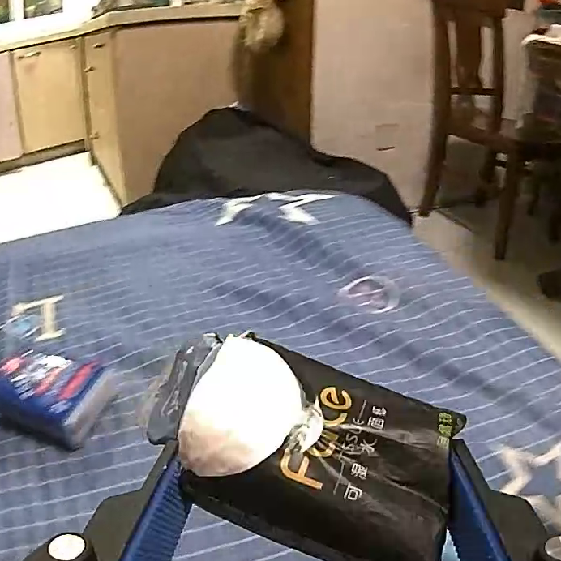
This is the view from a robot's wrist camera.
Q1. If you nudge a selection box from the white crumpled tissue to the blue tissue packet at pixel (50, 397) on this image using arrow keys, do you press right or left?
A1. Left.

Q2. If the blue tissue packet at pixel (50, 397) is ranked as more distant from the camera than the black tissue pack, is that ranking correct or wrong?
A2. Correct.

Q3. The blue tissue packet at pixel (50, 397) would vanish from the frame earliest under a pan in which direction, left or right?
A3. Right.

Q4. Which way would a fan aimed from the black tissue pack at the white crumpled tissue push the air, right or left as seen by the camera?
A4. Left.

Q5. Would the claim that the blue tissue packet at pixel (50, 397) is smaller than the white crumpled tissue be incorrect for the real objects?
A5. Yes.

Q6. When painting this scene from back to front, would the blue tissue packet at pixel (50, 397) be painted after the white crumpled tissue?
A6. No.

